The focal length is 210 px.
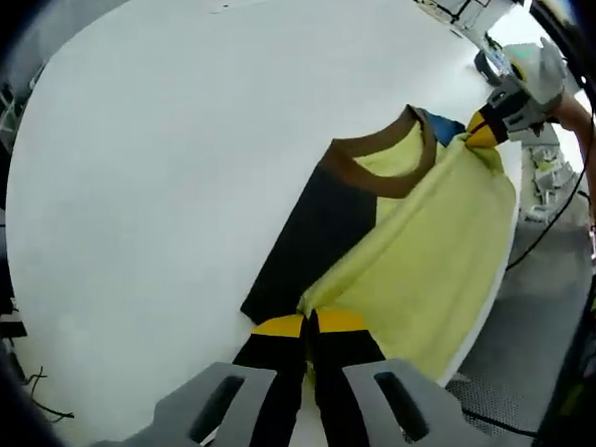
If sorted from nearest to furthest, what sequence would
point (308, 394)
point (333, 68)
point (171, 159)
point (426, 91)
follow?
point (308, 394) < point (171, 159) < point (333, 68) < point (426, 91)

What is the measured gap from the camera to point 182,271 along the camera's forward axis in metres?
0.119

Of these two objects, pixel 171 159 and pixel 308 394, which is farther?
pixel 171 159

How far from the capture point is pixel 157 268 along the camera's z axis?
0.115 meters

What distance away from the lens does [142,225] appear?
11.9 centimetres

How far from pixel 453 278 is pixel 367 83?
0.216m

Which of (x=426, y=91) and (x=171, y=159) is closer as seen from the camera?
(x=171, y=159)

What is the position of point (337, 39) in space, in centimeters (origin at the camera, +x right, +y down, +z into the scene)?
(5.3, -25.5, 20.9)

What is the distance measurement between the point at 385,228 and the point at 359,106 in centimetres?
12.2

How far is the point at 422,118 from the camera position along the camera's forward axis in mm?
183

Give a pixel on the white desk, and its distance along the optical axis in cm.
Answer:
(159, 147), 13.3 cm

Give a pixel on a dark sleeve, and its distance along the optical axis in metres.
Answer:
(314, 243), 0.135 metres

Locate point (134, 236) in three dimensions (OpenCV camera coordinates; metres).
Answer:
(-0.114, 0.010, 0.116)

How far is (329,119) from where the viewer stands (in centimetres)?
16.5

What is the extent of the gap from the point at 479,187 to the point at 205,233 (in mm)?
279

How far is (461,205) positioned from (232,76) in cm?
25.5

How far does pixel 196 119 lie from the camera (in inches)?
5.64

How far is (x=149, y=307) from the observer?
0.108 metres

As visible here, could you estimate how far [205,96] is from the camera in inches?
5.89
